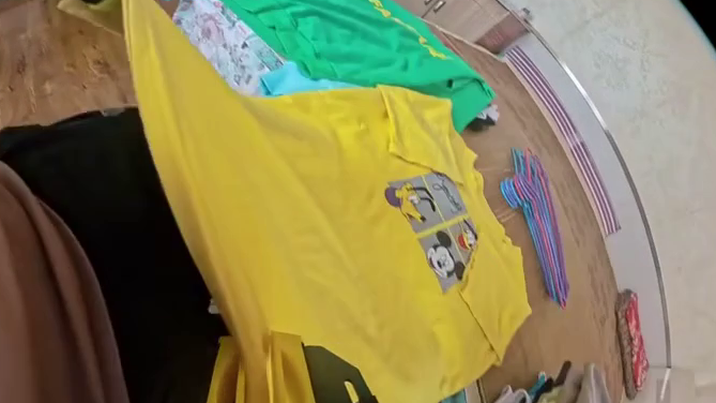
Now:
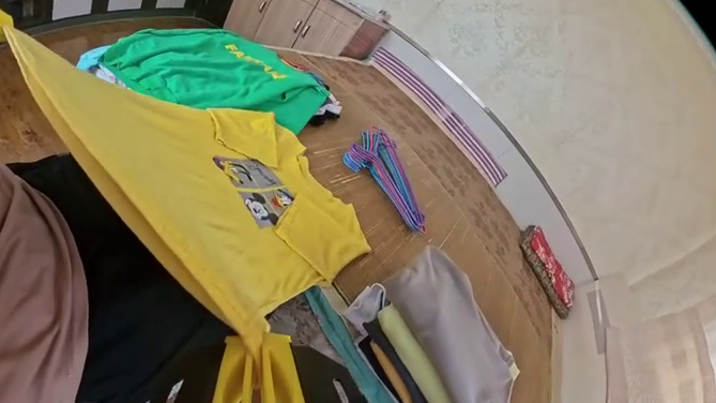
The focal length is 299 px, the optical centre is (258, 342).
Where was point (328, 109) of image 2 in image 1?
[488, 114]
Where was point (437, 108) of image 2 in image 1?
[567, 132]
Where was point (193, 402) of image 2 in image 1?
on the gripper
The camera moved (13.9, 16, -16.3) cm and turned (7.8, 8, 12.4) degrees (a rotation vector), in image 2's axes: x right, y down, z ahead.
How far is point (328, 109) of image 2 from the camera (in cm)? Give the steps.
Match in image 1: (488, 114)
Lens distortion: too large to triangulate
Depth by eye ≈ 78.8 cm
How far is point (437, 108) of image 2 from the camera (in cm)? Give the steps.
Match in image 1: (567, 132)
Lens distortion: too large to triangulate
Depth by eye ≈ 140.3 cm
